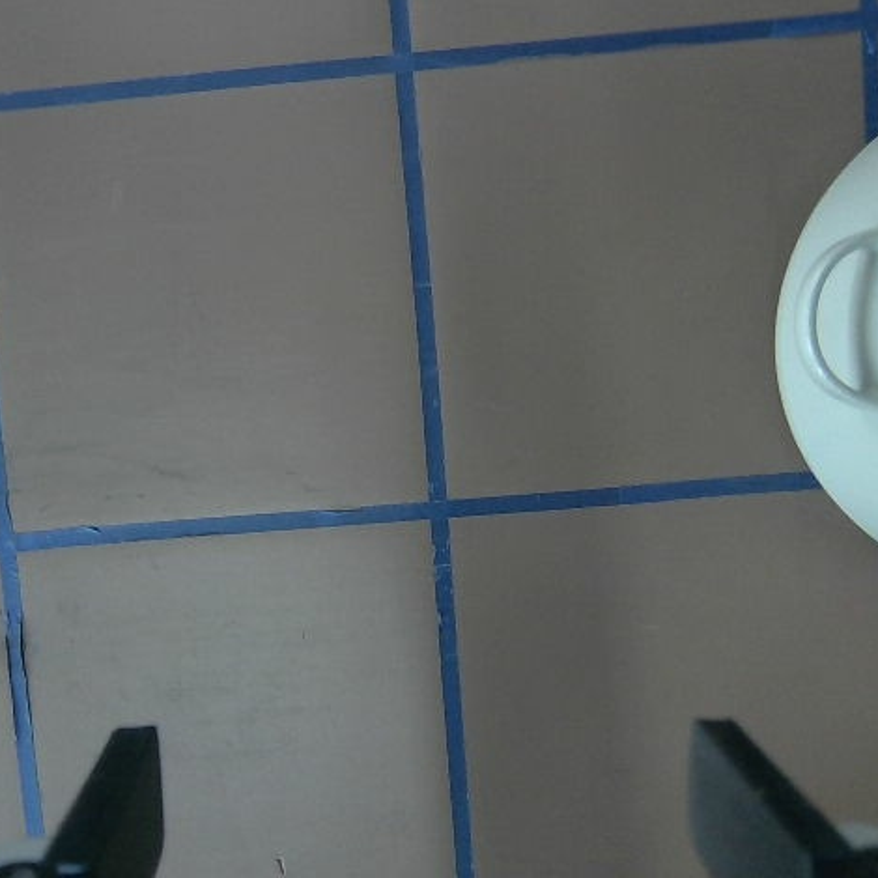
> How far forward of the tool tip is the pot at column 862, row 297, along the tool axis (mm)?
195 millimetres.
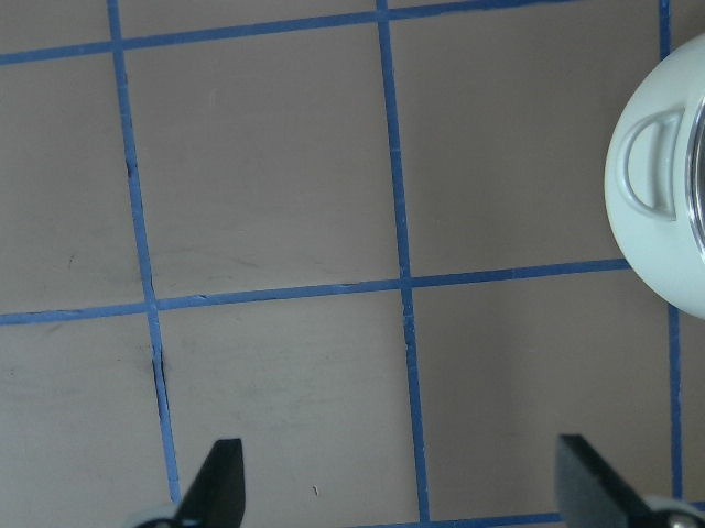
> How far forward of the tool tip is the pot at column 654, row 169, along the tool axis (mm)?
195 millimetres.
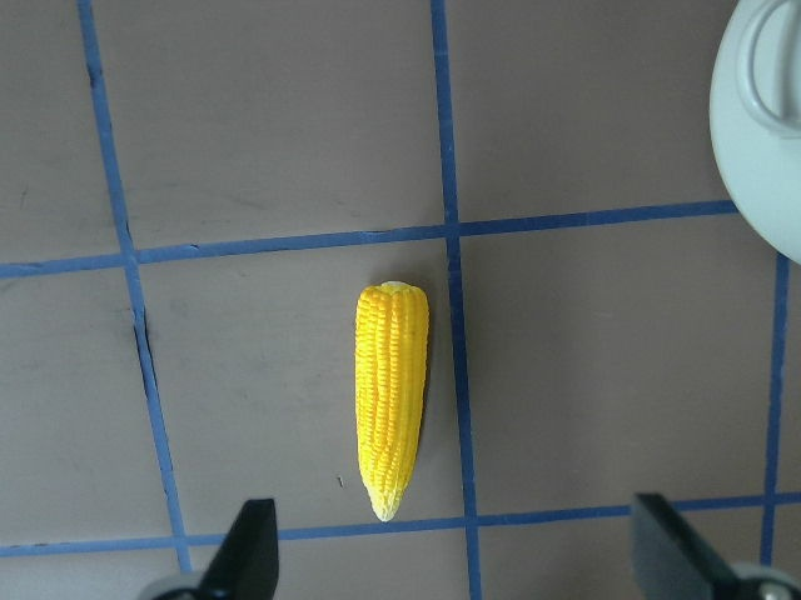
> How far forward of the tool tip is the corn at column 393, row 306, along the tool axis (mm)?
233 millimetres.
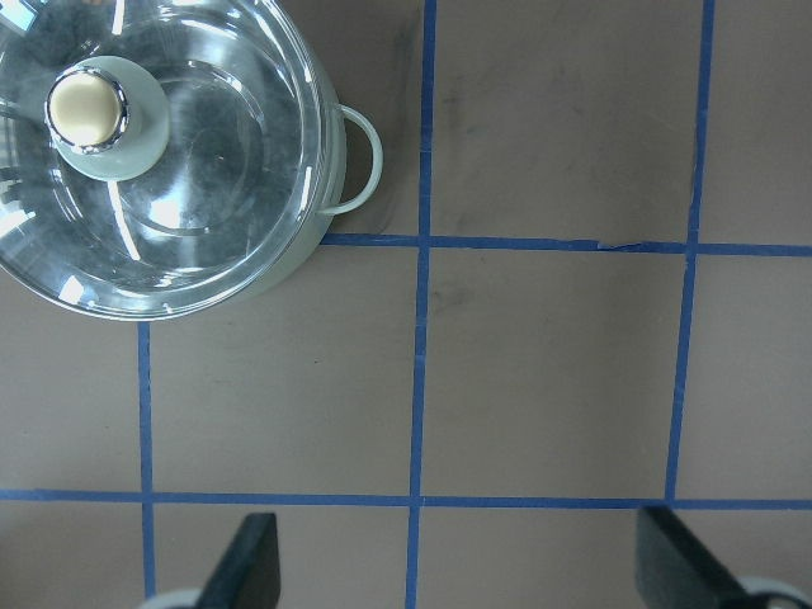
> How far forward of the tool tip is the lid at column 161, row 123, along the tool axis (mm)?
190 millimetres.
